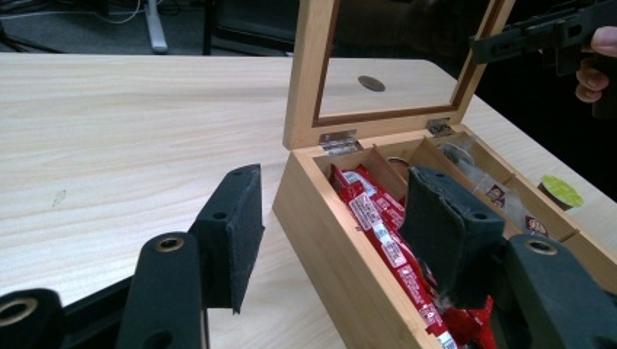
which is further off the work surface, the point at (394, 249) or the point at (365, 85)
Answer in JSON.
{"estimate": "point at (365, 85)"}
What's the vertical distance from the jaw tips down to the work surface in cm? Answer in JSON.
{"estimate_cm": 15.1}
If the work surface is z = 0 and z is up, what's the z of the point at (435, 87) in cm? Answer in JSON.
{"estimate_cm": 10.7}
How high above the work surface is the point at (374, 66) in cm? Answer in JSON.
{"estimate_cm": 12.8}
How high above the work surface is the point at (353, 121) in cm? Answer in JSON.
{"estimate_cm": 8.8}
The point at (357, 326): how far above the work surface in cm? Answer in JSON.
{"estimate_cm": 2.9}
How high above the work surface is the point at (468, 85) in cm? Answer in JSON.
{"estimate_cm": 11.4}
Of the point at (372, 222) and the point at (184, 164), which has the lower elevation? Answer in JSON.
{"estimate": "point at (184, 164)"}
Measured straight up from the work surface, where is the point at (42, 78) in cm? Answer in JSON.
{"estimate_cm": 0.0}
